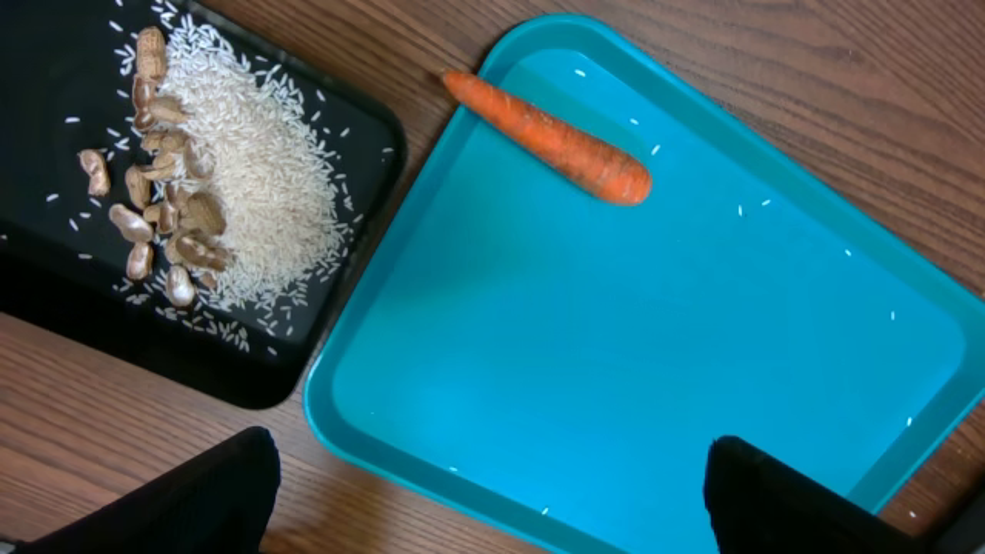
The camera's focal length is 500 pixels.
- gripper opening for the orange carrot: 2.1 centimetres
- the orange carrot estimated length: 12.0 centimetres
